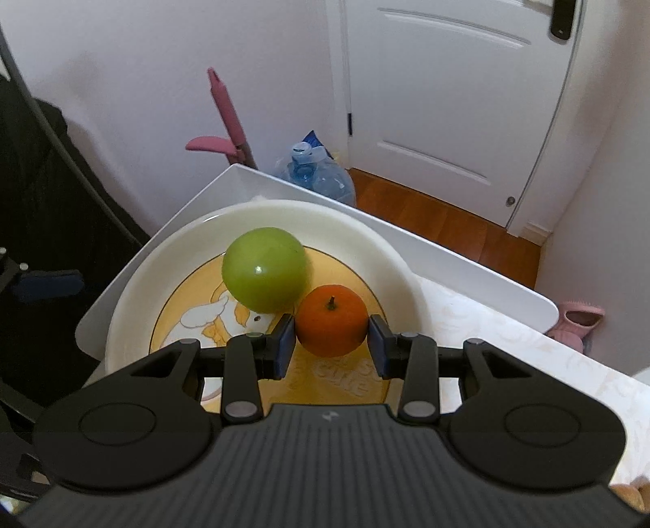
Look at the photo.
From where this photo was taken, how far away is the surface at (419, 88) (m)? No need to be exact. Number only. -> 0.92
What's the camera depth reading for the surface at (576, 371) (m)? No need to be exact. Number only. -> 0.15
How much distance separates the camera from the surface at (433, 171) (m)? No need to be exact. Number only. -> 1.17
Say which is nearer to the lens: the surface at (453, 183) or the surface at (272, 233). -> surface at (272, 233)
